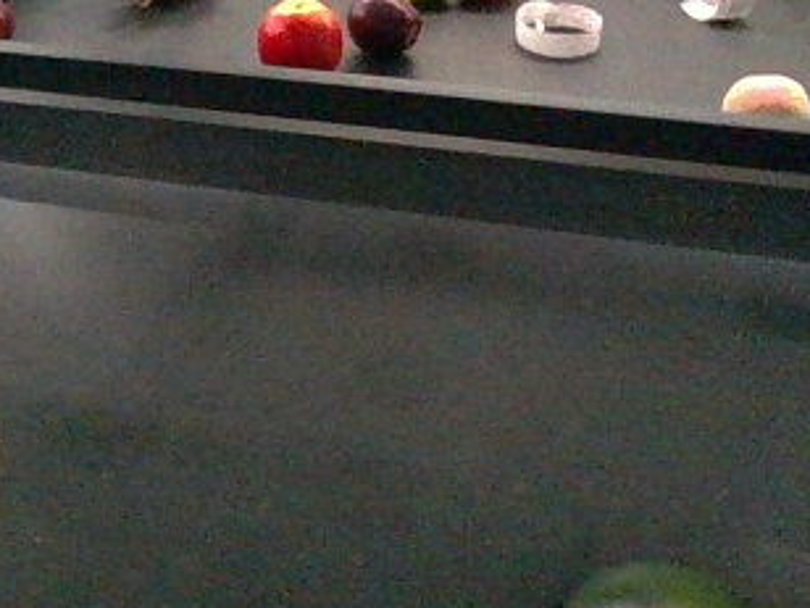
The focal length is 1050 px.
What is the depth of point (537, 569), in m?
0.594
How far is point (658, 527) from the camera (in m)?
0.617
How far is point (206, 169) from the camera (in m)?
0.951
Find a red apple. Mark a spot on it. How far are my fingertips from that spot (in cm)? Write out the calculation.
Where the fingertips would meet: pixel (393, 395), depth ≈ 10.0 cm
Red apple: pixel (301, 35), depth ≈ 111.7 cm
Ahead = object depth - fingertip depth = 111.7 - 10.0 = 101.7 cm
Right of the fingertips ≈ -1.9 cm
Down from the fingertips ≈ -15.5 cm
Straight-line distance = sqrt(ahead^2 + right^2 + down^2) = sqrt(101.7^2 + (-1.9)^2 + (-15.5)^2) = 102.9 cm
